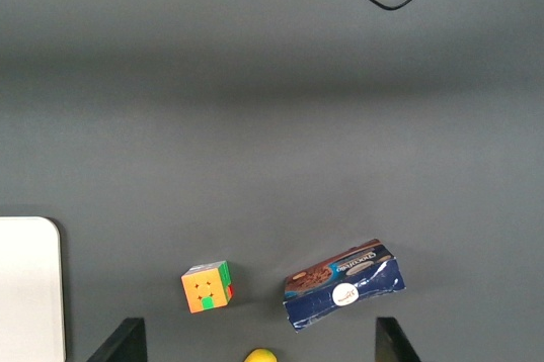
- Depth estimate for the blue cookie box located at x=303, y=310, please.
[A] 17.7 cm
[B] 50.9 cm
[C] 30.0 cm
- B
